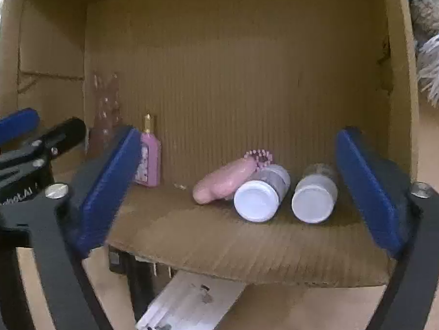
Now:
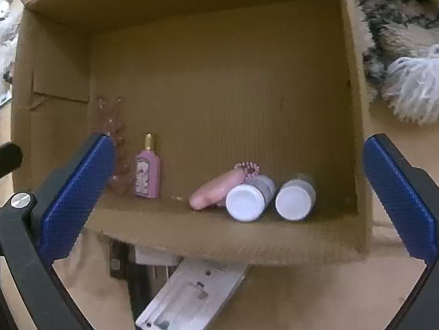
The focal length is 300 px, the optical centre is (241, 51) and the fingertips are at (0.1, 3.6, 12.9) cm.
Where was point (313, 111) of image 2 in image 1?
[337, 91]
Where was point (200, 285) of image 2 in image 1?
[204, 288]
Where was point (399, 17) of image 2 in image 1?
out of view
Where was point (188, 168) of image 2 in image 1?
[191, 153]
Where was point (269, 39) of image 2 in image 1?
[287, 6]
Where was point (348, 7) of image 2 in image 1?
out of view
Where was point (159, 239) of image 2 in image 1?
[161, 240]
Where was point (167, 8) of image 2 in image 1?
out of view
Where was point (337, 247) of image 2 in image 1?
[364, 266]
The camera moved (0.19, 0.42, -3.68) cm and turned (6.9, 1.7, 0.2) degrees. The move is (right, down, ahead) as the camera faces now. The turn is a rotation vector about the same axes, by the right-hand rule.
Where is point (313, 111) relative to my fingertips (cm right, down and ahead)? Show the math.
In image 1: (337, 91)
Lens distortion: small
With the camera's turn undone = (337, 91) rotated by (-6.9, -1.7, -0.2) degrees = (330, 128)
Shift in x = 330 − 313 = 17 px
Pixels from centre = 330 − 241 = 89 px
Depth = (focal length × move right − pixels from centre × move ahead) / shift = (300 × 0.19 − 89 × (-3.68)) / 17 = (57 − (-327.52)) / 17 = 384.52 / 17 = 22.6 cm
Right of the camera ≈ 5.6 cm
Down from the camera ≈ 4.6 cm
Offset = (right, down, depth) − fingertips = (5.6, 4.6, 22.6) − (0.1, 3.6, 12.9) = (5.5, 1.0, 9.7) cm
Would the fingertips close on that exact spot? no
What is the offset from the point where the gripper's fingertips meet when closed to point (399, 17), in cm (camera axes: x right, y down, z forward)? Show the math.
In image 1: out of view, so can't triangulate
Depth ≈ 23.2 cm
Right of the camera ≈ 13.7 cm
Down from the camera ≈ -3.0 cm
Offset = (right, down, depth) − fingertips = (13.7, -3.0, 23.2) − (0.1, 3.6, 12.9) = (13.6, -6.6, 10.3) cm
Would the fingertips close on that exact spot? no
